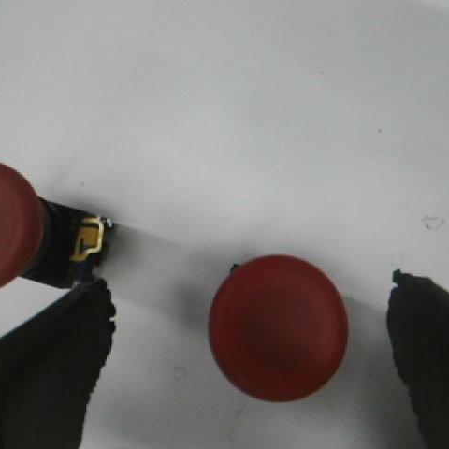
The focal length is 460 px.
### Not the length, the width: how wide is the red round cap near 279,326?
I'd say 38 mm.

